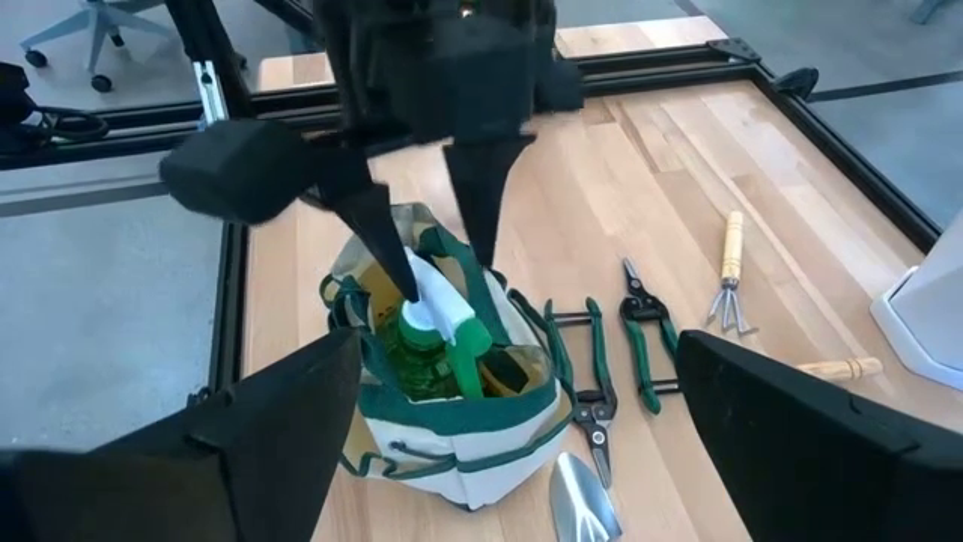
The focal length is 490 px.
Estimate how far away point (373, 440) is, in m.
0.287
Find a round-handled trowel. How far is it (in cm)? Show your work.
Position in the image: (581, 494)
Opposite edges: (550, 503), (607, 493)
Size in pixels = √((607 - 550)² + (503 - 493)²) = 58 px
True size ≈ 4.5 cm
Distance from the camera = focal length × true size / size in pixels = 490 × 4.5 / 58 = 38.0 cm
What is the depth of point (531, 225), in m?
0.543
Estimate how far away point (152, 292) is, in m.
1.473
